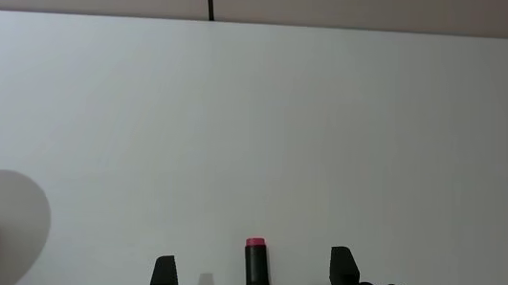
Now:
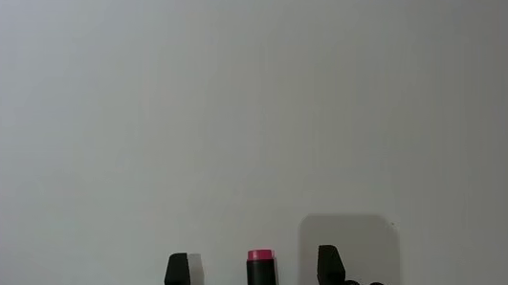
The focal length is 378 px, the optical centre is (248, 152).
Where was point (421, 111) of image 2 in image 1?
[384, 146]
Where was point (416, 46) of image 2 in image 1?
[380, 95]
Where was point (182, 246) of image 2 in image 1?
[186, 249]
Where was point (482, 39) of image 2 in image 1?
[433, 91]
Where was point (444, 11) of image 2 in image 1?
[402, 69]
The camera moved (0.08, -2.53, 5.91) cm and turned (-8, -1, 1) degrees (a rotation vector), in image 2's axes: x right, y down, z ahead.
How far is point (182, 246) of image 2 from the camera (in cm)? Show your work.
Same point in image 1: (186, 249)
Lens distortion: small
Corrected for the turn = (186, 249) rotated by (8, 1, -1) degrees = (195, 195)
Shift in y = 195 − 246 = -51 px
Pixels from centre = 195 − 152 = 43 px
Depth = (focal length × move down − pixels from centre × move ahead) ÷ shift = (378 × (-2.53) − 43 × 5.91) ÷ (-51) = (-956.34 − 254.13) ÷ (-51) = -1210.47 ÷ (-51) = 23.7 cm
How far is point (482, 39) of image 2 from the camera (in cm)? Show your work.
Same point in image 1: (433, 91)
Lens distortion: small
Corrected for the turn = (433, 91) rotated by (8, 1, -1) degrees = (446, 31)
Shift in x = 446 − 482 = -36 px
Pixels from centre = 446 − 248 = 198 px
Depth = (focal length × move right − pixels from centre × move ahead) ÷ shift = (378 × 0.08 − 198 × 5.91) ÷ (-36) = (30.24 − 1170.18) ÷ (-36) = -1139.94 ÷ (-36) = 31.7 cm
